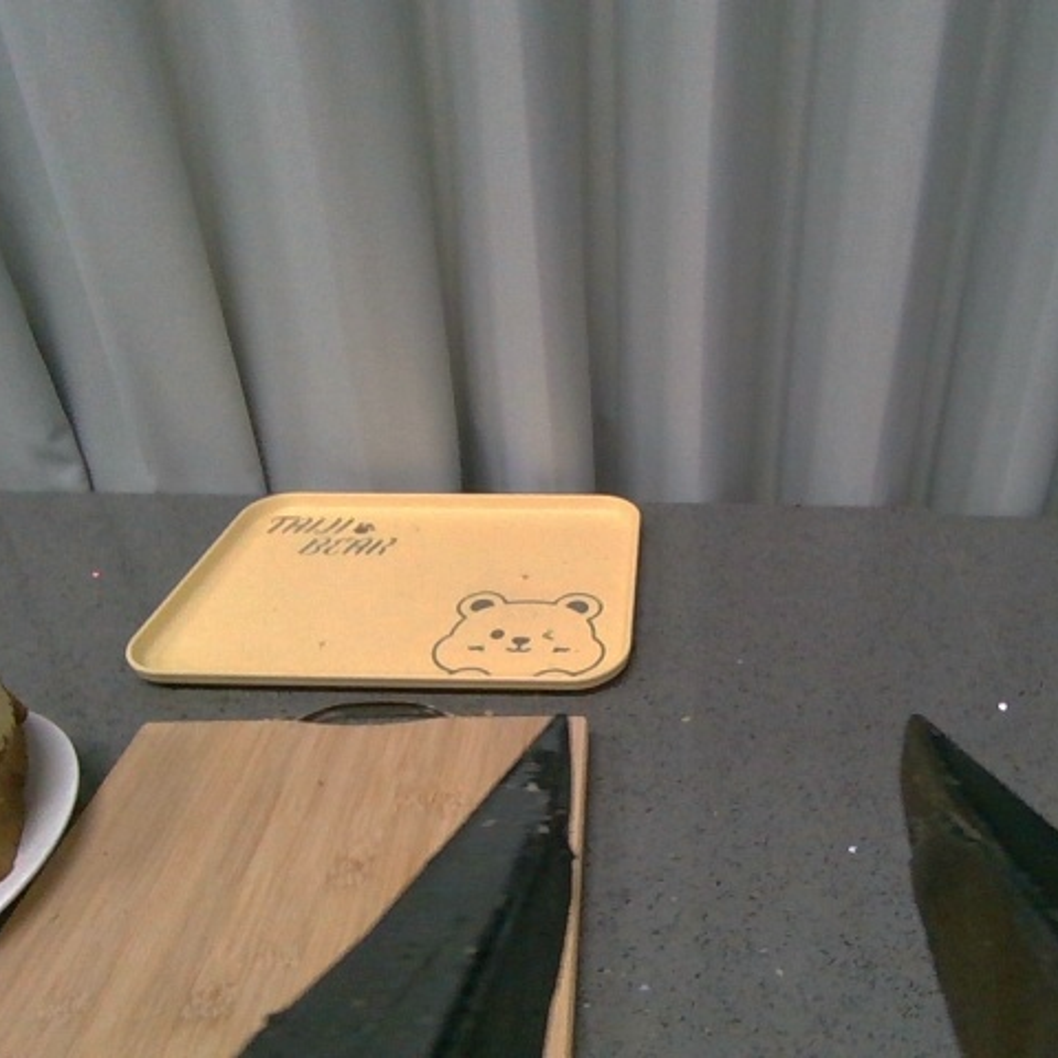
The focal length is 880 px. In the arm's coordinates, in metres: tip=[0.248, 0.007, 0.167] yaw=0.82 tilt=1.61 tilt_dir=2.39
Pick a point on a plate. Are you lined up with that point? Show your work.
Plate: at (51, 792)
Where the gripper would land, going straight down: below the image
Gap right in the image ≈ -0.298 m
Gap up in the image ≈ 0.232 m
Image right, in the arm's axes = (cos(yaw), sin(yaw)) = (cos(0.82), sin(0.82)) = (0.682, 0.731)
Image up, in the arm's axes = (-sin(yaw), cos(yaw)) = (-0.731, 0.682)
Move = gap right * image right + gap up * image up = -0.298 * (0.682, 0.731) + 0.232 * (-0.731, 0.682) = (-0.373, -0.060) m
New position = tip + move = (0.248, 0.007) + (-0.373, -0.060) = (-0.125, -0.053) m
Length of the move = sqrt((-0.373)^2 + (-0.060)^2) = 0.378 m
Lined up (within 0.02 m)? 0.378 >= 0.02, so no
